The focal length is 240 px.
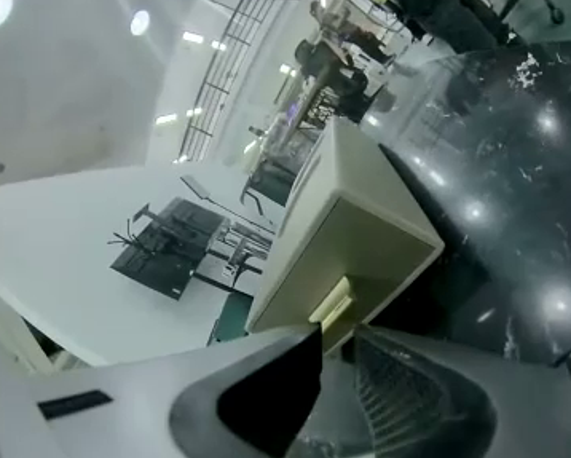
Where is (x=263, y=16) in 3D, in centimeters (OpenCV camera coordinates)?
(-70.9, -473.2, 435.3)

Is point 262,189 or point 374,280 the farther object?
point 262,189

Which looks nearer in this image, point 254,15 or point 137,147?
point 254,15

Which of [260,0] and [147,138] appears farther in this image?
[147,138]

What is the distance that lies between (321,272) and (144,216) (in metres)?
2.73

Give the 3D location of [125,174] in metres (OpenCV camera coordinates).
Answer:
(-2.065, -0.640, 2.865)

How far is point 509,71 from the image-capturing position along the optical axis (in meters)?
0.10

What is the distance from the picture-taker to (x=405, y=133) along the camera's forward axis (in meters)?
0.23

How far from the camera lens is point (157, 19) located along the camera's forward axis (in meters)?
4.09

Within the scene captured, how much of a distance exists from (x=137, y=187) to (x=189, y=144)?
3811mm

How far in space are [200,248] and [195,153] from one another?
4.74 metres

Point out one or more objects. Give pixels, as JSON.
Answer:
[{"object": "small pale handle", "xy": [334, 302]}]

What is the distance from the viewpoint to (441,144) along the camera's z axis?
0.15 m

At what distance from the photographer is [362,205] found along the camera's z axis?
0.10 metres

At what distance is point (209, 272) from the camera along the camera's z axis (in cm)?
231.5

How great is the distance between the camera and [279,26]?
4.19m

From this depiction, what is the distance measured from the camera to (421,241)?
101mm

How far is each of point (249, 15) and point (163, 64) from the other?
7.831ft
